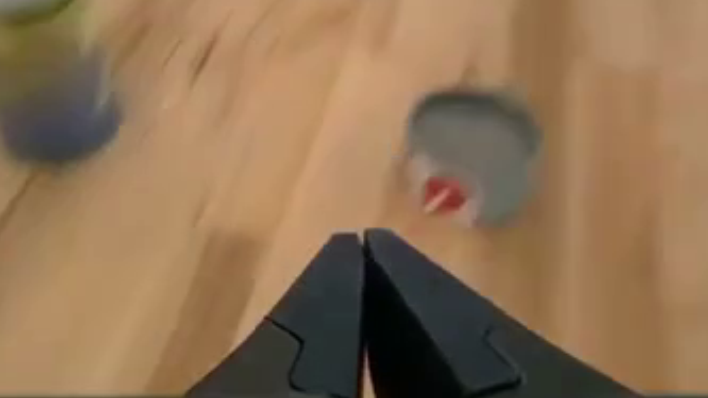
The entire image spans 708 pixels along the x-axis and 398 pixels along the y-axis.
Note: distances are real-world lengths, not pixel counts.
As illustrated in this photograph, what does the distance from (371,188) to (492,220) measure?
60 mm

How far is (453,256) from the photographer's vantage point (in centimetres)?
32.5

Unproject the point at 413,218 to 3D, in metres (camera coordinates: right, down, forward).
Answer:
(0.028, 0.009, 0.338)

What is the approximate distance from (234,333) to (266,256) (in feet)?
0.133

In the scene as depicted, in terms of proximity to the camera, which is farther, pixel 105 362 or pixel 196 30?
pixel 196 30

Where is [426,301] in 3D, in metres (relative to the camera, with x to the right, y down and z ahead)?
(0.008, 0.012, 0.081)

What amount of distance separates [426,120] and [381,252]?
0.250 metres

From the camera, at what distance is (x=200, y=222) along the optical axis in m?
0.328

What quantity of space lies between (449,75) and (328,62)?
0.071 meters

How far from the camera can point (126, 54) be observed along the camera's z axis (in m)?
0.402

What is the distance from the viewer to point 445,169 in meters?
0.318

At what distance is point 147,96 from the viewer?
0.379 meters

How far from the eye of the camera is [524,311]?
30.9 centimetres

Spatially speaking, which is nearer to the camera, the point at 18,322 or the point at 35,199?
the point at 18,322

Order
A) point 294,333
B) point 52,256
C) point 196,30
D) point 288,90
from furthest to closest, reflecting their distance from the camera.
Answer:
point 196,30
point 288,90
point 52,256
point 294,333

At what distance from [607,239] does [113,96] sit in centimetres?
25.7

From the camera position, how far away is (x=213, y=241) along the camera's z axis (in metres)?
0.322

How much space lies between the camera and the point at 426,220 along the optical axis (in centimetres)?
33.7

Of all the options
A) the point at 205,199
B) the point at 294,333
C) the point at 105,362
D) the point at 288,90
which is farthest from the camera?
the point at 288,90

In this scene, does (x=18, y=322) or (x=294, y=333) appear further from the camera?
(x=18, y=322)

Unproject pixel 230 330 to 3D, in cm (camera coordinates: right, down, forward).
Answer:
(-5.3, 5.5, 29.4)

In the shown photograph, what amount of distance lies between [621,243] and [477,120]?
88 mm

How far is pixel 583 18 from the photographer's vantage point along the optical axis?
1.461 feet
